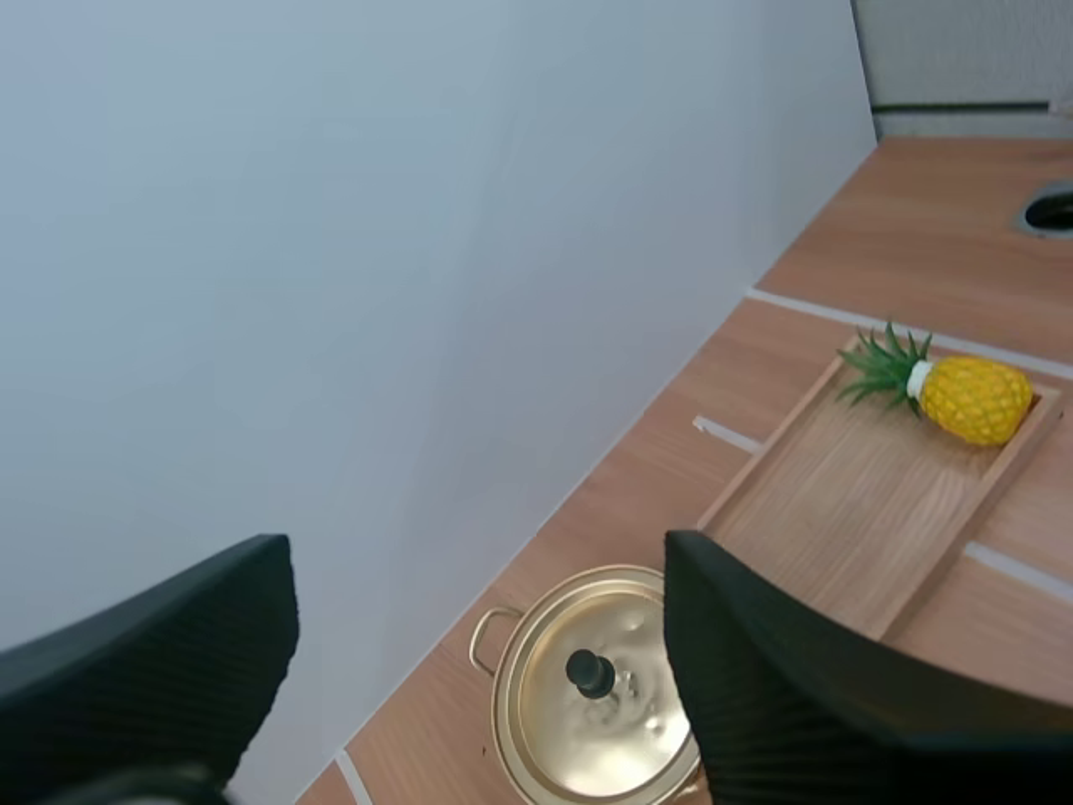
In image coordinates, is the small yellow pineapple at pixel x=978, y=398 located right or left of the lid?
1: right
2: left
1
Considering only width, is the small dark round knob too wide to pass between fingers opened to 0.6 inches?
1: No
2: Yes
2
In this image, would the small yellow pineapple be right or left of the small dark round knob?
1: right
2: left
1
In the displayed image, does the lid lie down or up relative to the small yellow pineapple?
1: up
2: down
2
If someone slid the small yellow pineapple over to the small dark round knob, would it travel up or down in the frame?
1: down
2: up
1
